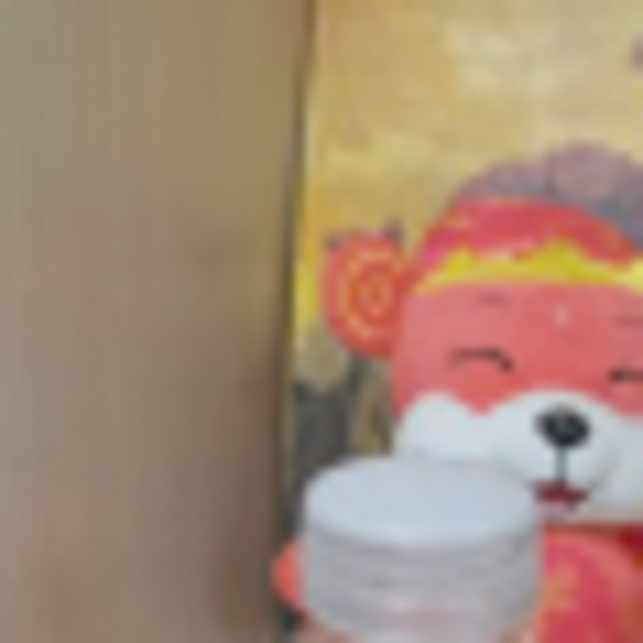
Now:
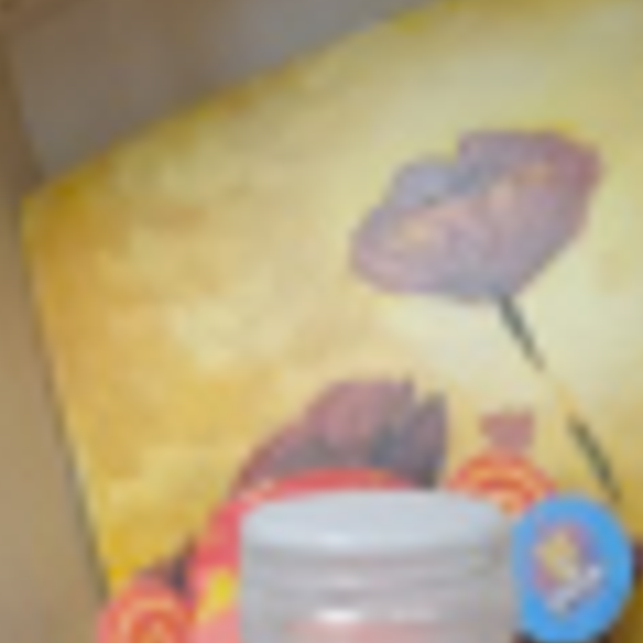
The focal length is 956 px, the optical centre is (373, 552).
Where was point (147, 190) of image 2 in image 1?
out of view
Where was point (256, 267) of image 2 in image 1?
[546, 20]
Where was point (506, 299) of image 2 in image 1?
out of view
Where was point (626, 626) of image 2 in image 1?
out of view
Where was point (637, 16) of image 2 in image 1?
out of view
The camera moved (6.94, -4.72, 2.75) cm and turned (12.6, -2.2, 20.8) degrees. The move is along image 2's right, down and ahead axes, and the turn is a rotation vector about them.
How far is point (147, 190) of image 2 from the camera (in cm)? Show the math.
Same point in image 1: out of view, so can't triangulate
Estimated depth ~ 41.3 cm
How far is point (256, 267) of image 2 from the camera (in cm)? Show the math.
Same point in image 1: (546, 20)
Lens distortion: too large to triangulate
Estimated depth ~ 39.9 cm
